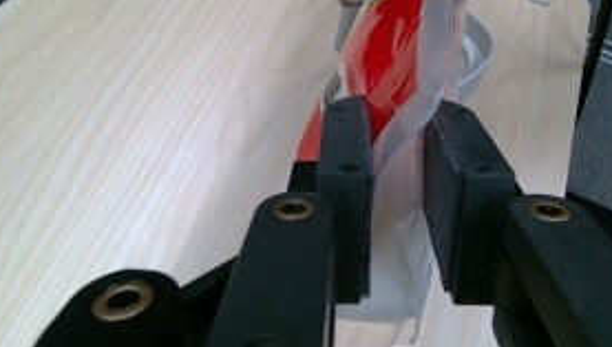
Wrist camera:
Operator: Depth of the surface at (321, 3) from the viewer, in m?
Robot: Approx. 0.436 m
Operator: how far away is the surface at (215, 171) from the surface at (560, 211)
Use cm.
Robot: Approx. 31.1 cm
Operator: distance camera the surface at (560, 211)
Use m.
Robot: Approx. 0.073 m
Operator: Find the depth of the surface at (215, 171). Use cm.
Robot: Approx. 36.5 cm
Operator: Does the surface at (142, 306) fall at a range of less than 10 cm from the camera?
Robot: Yes
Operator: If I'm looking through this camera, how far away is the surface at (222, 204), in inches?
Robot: Approx. 13.9 in
